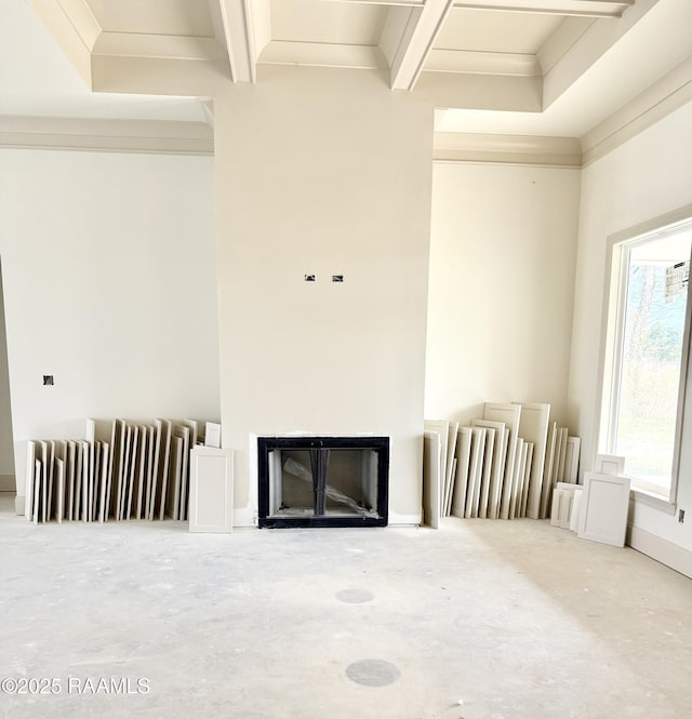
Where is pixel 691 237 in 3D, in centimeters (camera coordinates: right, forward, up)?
(226, 331, 80)

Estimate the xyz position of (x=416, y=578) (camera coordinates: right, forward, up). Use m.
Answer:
(0.42, 3.01, -1.30)

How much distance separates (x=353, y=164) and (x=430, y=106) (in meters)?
0.72

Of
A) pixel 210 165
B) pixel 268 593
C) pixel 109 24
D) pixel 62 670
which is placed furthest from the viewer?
pixel 210 165

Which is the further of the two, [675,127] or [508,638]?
[675,127]

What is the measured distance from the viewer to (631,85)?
3.48m

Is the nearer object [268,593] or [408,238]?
[268,593]

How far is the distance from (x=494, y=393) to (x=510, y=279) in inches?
39.7

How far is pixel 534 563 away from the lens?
128 inches

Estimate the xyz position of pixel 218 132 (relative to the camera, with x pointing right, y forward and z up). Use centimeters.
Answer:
(-91, 365, 163)

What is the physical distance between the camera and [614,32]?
2.98 metres

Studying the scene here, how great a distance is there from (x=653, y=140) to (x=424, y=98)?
162cm

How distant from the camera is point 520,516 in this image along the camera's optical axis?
13.9 feet

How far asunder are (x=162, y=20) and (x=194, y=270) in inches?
68.4

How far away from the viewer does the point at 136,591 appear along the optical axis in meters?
2.80

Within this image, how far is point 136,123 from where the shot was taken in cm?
407

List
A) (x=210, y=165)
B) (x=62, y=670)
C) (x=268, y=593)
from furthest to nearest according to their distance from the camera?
1. (x=210, y=165)
2. (x=268, y=593)
3. (x=62, y=670)

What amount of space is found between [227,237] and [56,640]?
262 centimetres

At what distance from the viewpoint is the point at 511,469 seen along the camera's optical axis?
4.17 meters

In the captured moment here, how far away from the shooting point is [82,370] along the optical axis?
4176mm

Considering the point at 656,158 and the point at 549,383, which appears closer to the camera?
the point at 656,158

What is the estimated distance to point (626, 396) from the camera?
3.94 meters

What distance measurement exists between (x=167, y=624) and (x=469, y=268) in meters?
3.46
